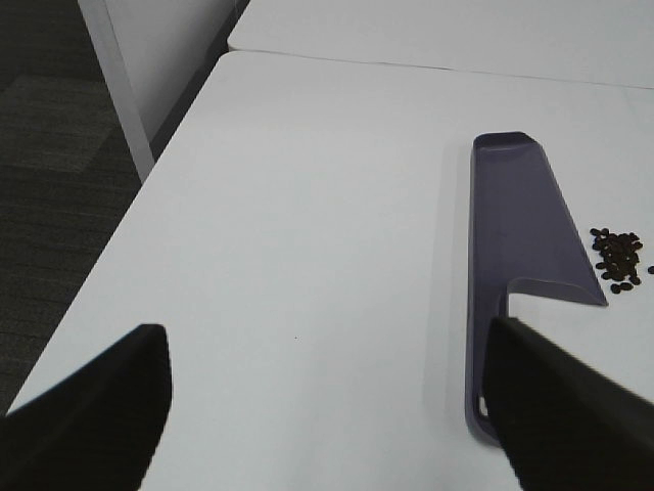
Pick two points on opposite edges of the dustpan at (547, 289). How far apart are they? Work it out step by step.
True size ≈ 12.2 cm
Endpoints: (468, 288), (602, 291)
Apparent size = √((602 − 468)² + (291 − 288)²) = 134 px
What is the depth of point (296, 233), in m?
0.502
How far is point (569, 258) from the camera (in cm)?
49.4
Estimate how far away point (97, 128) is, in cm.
172.6
